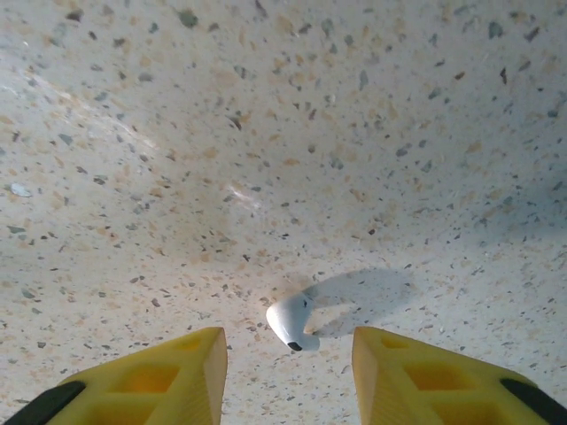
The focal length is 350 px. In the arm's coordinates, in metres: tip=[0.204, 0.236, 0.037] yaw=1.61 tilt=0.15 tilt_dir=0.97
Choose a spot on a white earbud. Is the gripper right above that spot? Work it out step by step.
White earbud: pixel (288, 314)
Going straight down, the gripper lands at: (279, 276)
Gap right in the image ≈ 0.002 m
Gap up in the image ≈ -0.012 m
Image right, in the arm's axes = (cos(yaw), sin(yaw)) = (cos(1.61), sin(1.61)) = (-0.039, 0.999)
Image up, in the arm's axes = (-sin(yaw), cos(yaw)) = (-0.999, -0.039)
Move = gap right × image right + gap up × image up = 0.002 × (-0.039, 0.999) + (-0.012) × (-0.999, -0.039) = (0.012, 0.002) m
New position = tip + move = (0.204, 0.236) + (0.012, 0.002) = (0.216, 0.238) m
Length of the move = √(0.012² + 0.002²) = 0.012 m
Lined up (within 0.02 m)? 0.012 < 0.02, so yes
